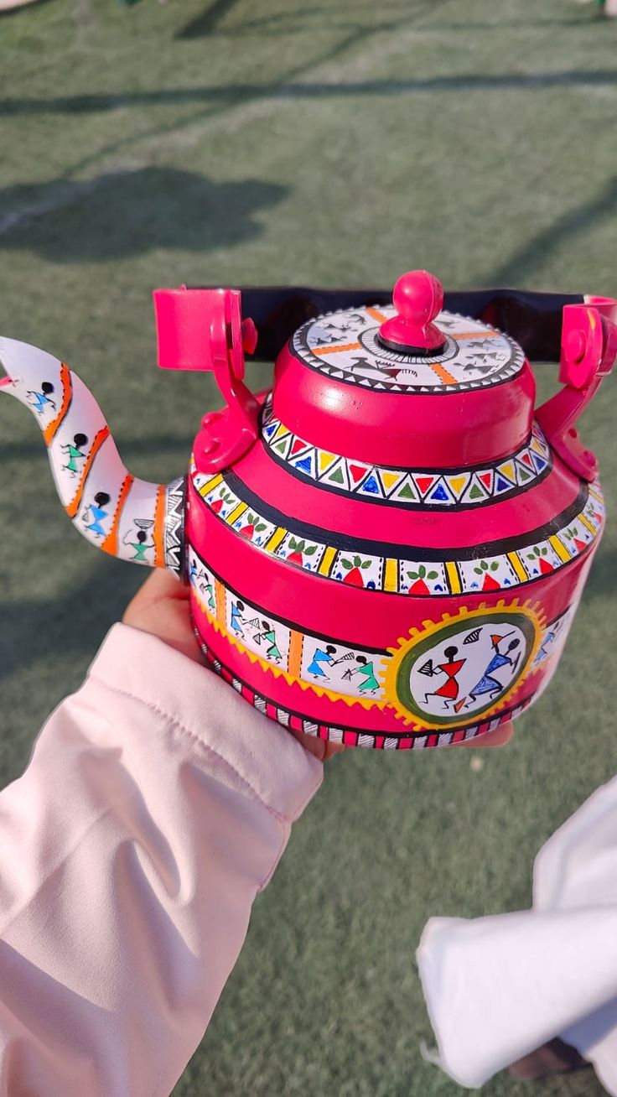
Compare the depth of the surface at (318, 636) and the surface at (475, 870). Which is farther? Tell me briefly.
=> The surface at (475, 870), I'd say.
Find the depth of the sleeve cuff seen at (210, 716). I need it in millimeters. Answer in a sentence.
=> The camera is 444 mm from the sleeve cuff seen at (210, 716).
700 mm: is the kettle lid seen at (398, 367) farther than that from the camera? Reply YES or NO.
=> NO
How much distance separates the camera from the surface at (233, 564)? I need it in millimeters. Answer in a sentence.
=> Its depth is about 424 mm.
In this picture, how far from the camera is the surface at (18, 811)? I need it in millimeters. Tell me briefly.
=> About 409 mm.
